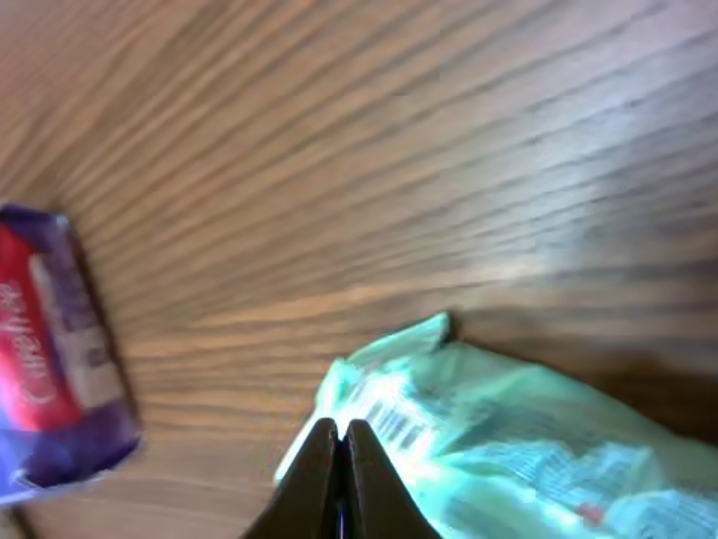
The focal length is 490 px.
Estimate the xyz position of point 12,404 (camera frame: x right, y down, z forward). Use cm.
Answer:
(-13.9, 5.4, 18.7)

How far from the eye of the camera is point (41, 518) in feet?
0.975

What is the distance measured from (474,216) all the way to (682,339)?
59mm

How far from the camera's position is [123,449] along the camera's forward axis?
8.72 inches

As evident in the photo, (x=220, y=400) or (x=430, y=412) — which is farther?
(x=220, y=400)

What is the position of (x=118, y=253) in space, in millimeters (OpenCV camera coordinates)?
(-111, -7, 220)

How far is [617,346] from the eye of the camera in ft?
0.416

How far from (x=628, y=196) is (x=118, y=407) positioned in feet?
0.726

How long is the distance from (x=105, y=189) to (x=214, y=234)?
0.232 feet

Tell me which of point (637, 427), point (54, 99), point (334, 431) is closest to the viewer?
point (334, 431)

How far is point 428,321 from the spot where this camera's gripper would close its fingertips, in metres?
0.063

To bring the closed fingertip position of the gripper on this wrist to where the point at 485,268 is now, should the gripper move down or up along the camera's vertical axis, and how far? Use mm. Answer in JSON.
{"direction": "up", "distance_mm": 35}

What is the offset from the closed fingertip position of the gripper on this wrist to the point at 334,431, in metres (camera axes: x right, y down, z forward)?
(0.000, -0.005, -0.007)

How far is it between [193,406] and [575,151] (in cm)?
17.8

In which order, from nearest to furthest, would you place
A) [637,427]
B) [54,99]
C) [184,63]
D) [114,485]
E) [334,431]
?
1. [334,431]
2. [637,427]
3. [184,63]
4. [54,99]
5. [114,485]

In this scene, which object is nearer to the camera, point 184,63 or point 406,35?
point 406,35

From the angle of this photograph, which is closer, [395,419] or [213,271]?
[395,419]

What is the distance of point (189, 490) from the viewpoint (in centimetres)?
22.0

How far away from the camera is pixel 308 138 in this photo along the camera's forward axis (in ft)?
0.531

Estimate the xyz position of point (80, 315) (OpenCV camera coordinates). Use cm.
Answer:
(-12.9, 2.1, 21.9)

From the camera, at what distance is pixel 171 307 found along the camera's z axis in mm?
207

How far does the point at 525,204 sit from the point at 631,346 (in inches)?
1.77

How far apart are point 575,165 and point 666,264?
32 mm

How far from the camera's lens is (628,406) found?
0.127 metres

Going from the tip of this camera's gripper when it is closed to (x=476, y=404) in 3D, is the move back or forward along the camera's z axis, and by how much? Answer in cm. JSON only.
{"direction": "forward", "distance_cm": 3.8}

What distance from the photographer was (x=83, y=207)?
22.8cm

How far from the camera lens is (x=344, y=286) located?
16.4 cm
